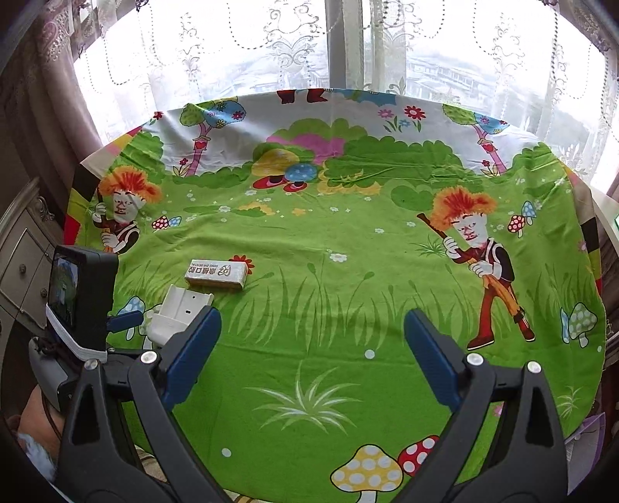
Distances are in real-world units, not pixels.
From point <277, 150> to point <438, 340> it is 40.7 cm.
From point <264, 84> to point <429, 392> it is 60.1 cm.
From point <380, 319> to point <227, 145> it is 41.3 cm.
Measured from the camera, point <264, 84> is 44.0 cm away.
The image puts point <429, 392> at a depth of 17.6 cm.
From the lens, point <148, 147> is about 38.1 cm away.
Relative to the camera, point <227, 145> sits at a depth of 42.8 cm.
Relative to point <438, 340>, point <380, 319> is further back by 15.2 cm.
